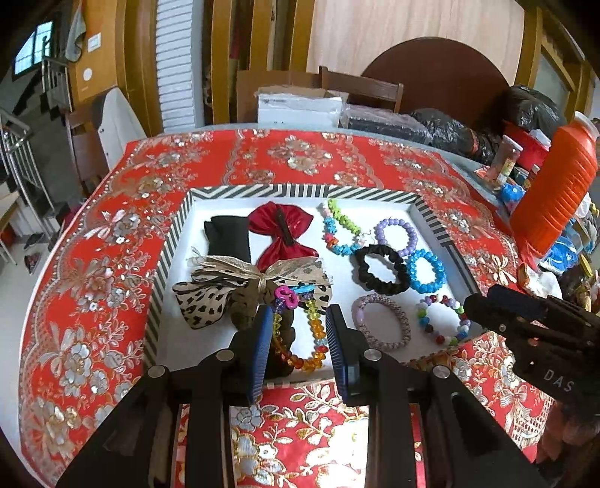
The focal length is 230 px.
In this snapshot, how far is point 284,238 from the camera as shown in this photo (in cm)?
24.3

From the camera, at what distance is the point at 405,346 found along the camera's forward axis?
0.635 feet

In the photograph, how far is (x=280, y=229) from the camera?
256mm

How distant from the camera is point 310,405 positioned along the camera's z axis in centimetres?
15.6

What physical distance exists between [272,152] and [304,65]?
711 millimetres

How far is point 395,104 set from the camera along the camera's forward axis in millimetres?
833

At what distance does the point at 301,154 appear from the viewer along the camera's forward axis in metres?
0.43

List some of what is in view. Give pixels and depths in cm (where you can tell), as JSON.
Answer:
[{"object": "striped tray", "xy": [240, 190], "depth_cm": 27.9}, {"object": "amber bracelet", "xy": [300, 338]}, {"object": "bow", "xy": [210, 297], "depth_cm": 18.6}, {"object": "orange bottle", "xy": [555, 188]}]

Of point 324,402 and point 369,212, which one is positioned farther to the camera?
point 369,212

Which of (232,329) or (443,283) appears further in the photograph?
(443,283)

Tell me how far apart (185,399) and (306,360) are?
12.5 cm

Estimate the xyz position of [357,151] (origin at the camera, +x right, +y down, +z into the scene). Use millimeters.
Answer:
(132, -231, 482)

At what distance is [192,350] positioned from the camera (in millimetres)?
173

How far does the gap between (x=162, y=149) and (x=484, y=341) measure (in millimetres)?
686

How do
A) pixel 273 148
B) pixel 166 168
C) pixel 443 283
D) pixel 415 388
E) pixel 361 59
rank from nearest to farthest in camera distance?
pixel 415 388
pixel 443 283
pixel 166 168
pixel 273 148
pixel 361 59

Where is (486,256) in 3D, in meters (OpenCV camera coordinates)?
(0.314, 0.007, 0.297)

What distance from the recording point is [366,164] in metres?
0.44

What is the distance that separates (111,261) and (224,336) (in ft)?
0.62
